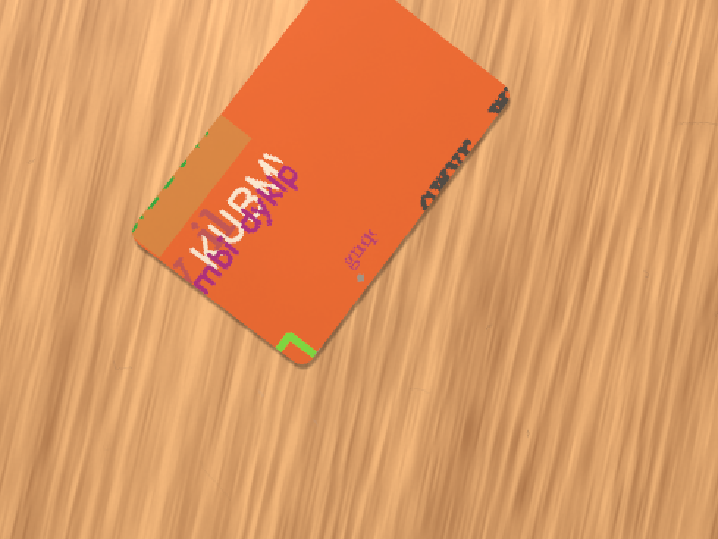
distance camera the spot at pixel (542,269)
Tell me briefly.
21.2 cm, roughly.
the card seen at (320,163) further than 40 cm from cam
Nope.
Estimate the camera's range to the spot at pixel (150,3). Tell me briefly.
Roughly 21.1 cm from the viewpoint.
